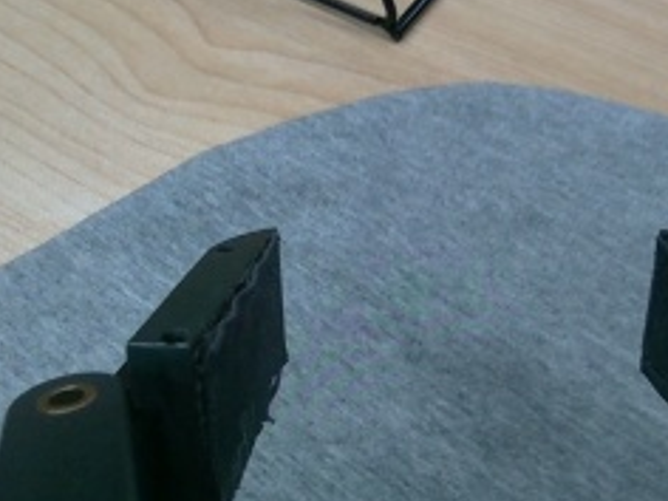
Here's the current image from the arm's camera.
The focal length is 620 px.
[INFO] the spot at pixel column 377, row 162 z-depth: 6.4 in.
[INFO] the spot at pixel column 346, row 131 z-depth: 6.5 in.
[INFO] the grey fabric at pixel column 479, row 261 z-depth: 5.8 in.
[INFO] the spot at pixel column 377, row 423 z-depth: 5.2 in.
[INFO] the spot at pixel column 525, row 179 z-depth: 6.2 in.
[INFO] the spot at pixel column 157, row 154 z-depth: 6.9 in.
